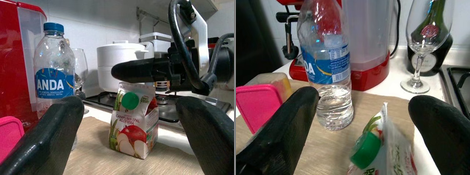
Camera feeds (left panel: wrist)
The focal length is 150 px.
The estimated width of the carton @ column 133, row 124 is 3 in.
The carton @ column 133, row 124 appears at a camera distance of 9 in.
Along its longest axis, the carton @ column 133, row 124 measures 4 in.
